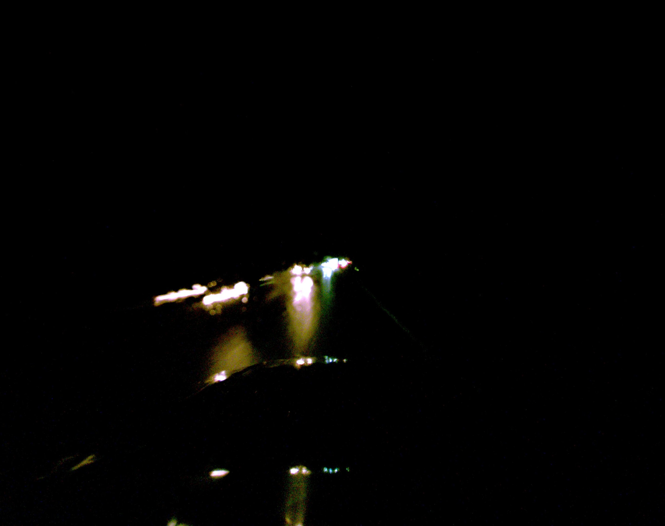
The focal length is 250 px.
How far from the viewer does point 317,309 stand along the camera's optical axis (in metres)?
8.08

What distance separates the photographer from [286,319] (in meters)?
6.76

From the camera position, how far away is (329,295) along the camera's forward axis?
1145 cm

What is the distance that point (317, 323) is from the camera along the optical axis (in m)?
6.54

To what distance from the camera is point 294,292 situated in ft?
41.2

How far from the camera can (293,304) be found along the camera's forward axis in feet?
29.9

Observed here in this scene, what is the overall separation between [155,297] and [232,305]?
20.2 feet

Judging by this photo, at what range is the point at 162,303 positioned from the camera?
388 inches

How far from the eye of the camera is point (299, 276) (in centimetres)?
2950

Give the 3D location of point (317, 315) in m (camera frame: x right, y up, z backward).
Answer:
(-0.59, -1.57, -7.41)

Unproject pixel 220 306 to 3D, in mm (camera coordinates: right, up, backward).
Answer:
(-3674, -1398, -7831)

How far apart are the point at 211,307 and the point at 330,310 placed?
372cm

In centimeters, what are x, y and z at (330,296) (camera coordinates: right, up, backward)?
(-28, -156, -1127)

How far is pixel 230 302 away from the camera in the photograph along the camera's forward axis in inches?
313
